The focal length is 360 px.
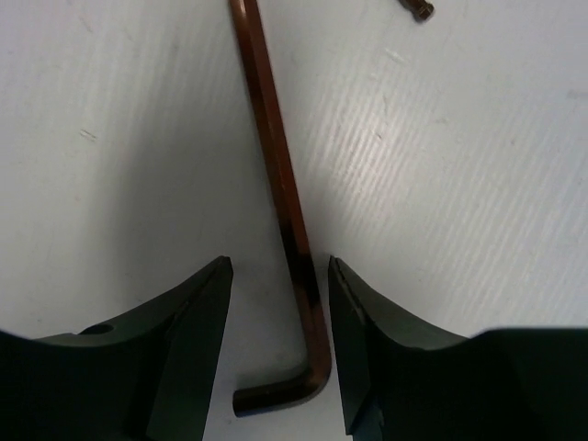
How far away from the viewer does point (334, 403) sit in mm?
163

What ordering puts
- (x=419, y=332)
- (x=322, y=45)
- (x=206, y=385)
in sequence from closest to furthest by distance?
1. (x=419, y=332)
2. (x=206, y=385)
3. (x=322, y=45)

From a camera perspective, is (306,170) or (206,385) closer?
(206,385)

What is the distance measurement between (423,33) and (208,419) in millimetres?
185

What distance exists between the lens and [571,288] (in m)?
0.153

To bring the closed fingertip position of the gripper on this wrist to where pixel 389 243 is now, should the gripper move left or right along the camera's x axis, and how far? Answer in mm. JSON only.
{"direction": "right", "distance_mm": 45}

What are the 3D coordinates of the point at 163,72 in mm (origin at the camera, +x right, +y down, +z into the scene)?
(-49, -57, 133)

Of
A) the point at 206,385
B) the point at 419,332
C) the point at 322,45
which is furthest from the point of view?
the point at 322,45

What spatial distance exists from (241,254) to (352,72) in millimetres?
83

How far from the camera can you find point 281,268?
0.489ft

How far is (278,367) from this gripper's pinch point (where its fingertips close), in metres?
0.047

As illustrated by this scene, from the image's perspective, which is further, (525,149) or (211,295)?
(525,149)

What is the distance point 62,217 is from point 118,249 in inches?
1.00

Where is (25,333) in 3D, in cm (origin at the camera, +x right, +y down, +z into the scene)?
(-11.6, 4.7, 15.3)

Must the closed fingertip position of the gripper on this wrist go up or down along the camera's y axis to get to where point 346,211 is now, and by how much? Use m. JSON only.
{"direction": "up", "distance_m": 0.022}

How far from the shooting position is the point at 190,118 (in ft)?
0.449

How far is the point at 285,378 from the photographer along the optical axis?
0.525 feet

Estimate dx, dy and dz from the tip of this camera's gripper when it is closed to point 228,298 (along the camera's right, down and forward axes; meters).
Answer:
(-0.020, 0.012, -0.007)

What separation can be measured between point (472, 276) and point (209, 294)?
10.9 cm

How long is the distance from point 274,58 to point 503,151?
96 mm

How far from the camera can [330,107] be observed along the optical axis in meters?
0.137

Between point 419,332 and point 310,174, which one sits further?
point 310,174

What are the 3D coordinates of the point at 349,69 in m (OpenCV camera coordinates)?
(0.021, -0.059, 0.134)

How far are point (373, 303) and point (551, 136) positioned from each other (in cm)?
10.8

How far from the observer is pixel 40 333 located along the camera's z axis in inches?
6.04

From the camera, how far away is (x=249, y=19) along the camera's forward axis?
0.423 ft

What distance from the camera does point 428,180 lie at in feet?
0.469
